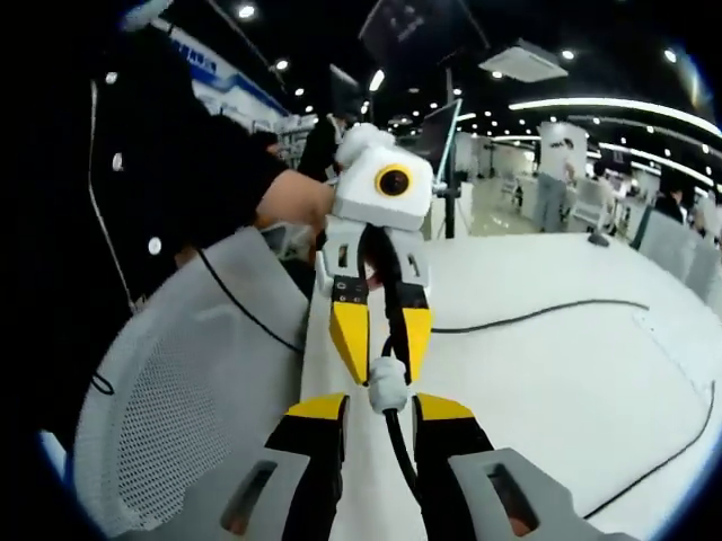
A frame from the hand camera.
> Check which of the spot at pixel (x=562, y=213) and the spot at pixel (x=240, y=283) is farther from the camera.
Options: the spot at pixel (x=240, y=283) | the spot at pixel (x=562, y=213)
the spot at pixel (x=562, y=213)
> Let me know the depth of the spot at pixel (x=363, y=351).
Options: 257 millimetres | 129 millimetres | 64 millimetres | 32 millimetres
129 millimetres
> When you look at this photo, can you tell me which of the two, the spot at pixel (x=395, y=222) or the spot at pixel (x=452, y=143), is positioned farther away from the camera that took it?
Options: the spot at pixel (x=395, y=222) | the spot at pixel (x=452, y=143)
the spot at pixel (x=452, y=143)
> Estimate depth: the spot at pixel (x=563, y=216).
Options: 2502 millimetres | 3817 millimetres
2502 millimetres
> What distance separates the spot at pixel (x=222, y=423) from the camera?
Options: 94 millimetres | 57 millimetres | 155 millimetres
155 millimetres
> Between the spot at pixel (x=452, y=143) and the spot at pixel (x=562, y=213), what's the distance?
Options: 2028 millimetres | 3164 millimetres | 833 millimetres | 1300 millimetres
3164 millimetres
